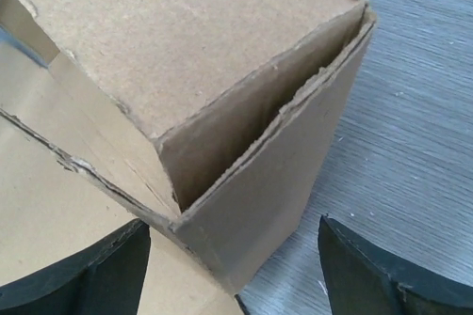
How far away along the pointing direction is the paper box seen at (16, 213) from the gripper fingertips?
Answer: 0.096 m
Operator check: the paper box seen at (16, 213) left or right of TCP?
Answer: Left
